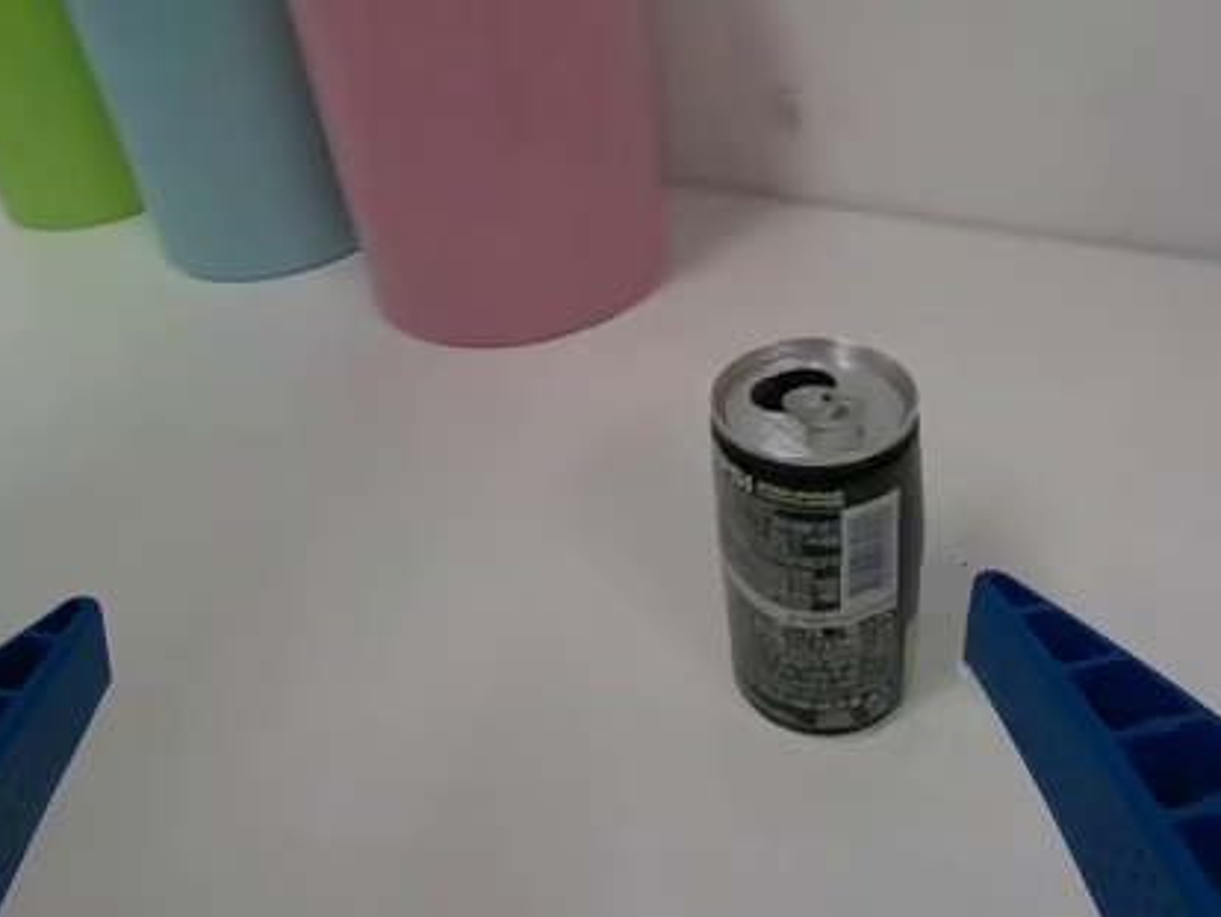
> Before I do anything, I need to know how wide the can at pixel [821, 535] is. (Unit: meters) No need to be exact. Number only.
0.05
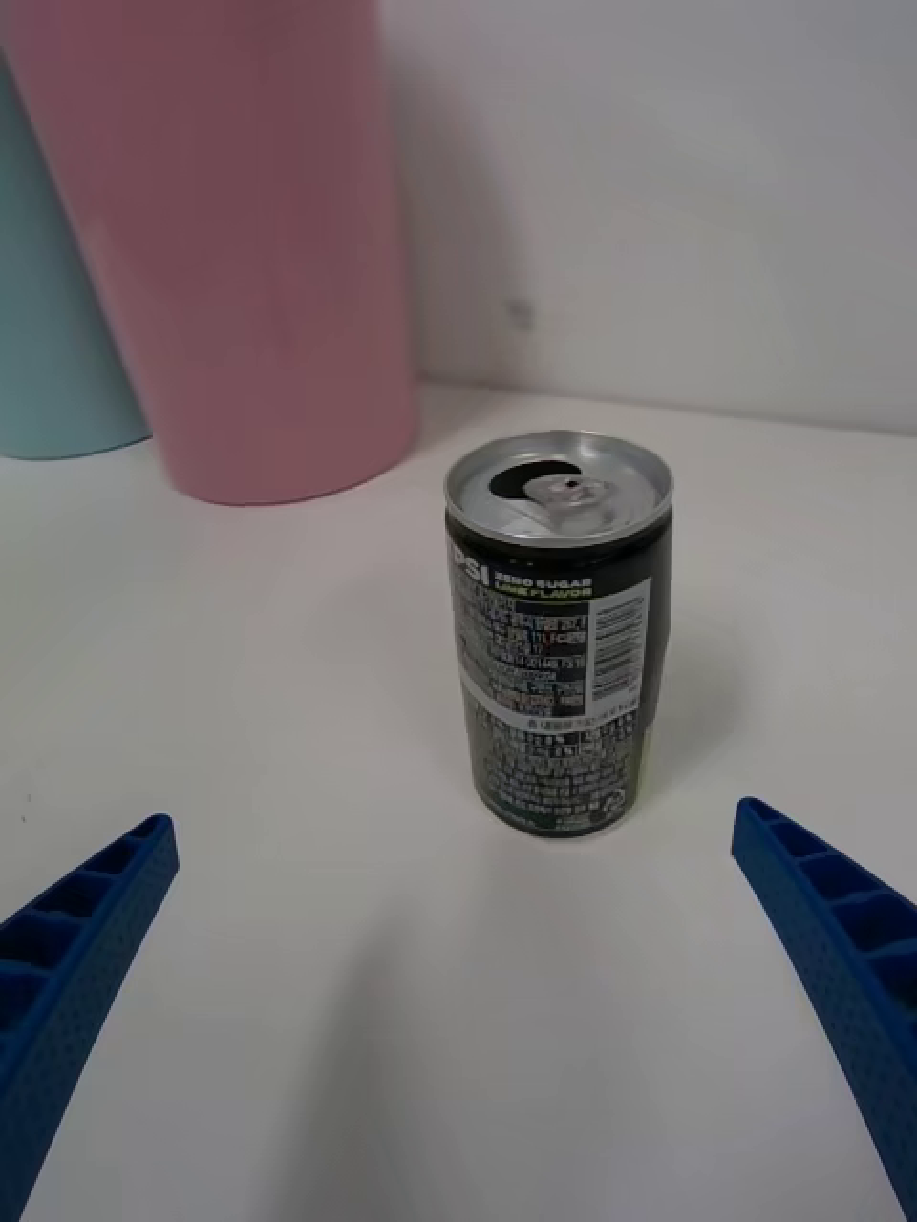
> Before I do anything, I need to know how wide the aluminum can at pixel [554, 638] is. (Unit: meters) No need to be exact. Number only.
0.05
